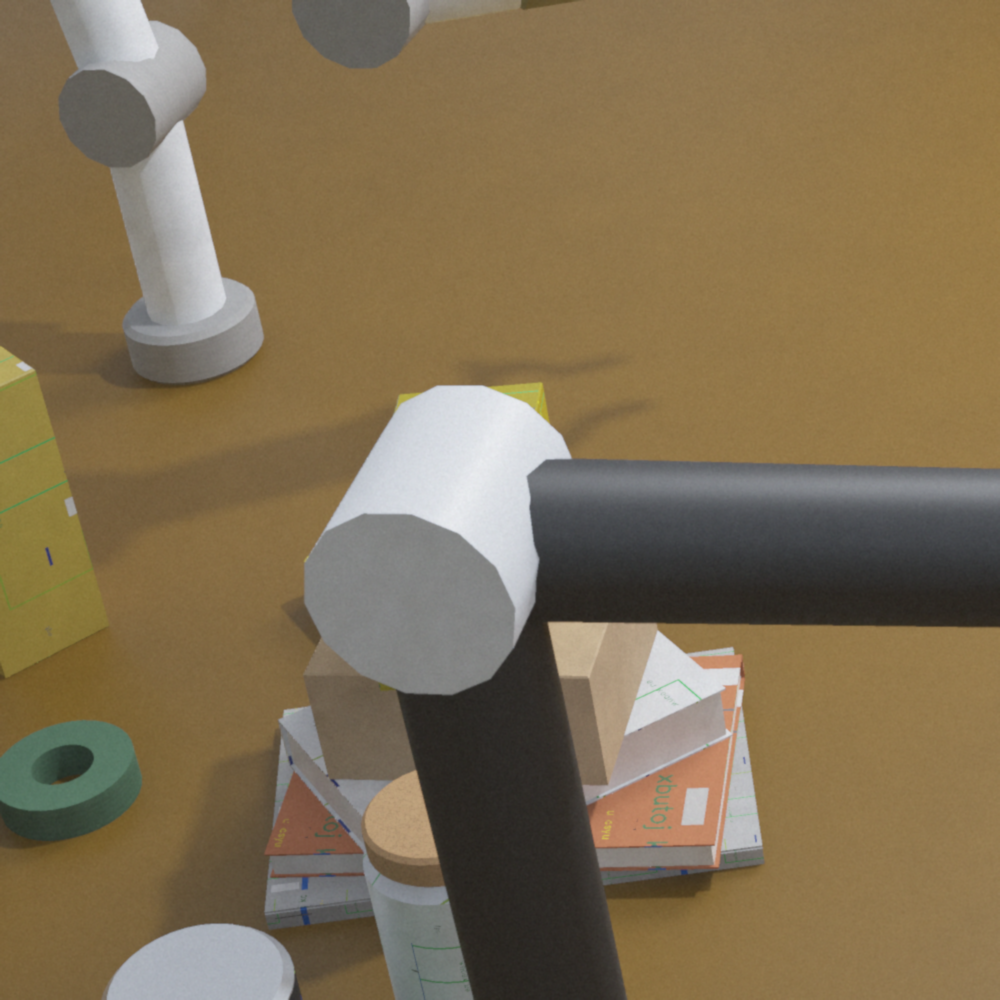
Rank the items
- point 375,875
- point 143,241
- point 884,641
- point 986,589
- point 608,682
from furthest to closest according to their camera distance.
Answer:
point 143,241 > point 884,641 > point 608,682 > point 375,875 > point 986,589

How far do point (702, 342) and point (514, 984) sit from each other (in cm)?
90.6

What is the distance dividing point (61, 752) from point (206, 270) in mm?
425

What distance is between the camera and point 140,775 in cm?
134.3

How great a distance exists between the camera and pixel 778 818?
48.80 inches

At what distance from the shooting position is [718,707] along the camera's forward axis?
4.095 ft

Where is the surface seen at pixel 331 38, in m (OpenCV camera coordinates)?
(-0.085, -0.232, 1.359)

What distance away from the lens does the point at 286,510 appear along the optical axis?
1543mm

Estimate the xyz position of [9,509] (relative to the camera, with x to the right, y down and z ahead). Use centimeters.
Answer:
(-25.6, 0.5, 140.6)

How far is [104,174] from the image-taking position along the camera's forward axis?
1991 mm

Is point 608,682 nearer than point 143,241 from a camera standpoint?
Yes

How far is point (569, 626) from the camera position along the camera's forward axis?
1.199 metres

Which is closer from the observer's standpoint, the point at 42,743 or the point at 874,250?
the point at 42,743

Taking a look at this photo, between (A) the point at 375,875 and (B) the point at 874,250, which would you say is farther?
(B) the point at 874,250

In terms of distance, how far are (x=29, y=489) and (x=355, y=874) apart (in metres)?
0.305

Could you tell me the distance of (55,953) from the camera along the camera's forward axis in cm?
124.2

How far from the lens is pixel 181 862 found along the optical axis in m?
1.284

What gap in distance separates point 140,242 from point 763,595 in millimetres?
1012

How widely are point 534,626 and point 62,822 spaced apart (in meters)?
0.650

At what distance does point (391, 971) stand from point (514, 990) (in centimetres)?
34.6

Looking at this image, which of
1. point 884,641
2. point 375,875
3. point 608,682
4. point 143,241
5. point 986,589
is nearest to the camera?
point 986,589

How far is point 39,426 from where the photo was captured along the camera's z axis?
1399mm

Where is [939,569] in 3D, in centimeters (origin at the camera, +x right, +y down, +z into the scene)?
(11.6, 1.8, 71.2)
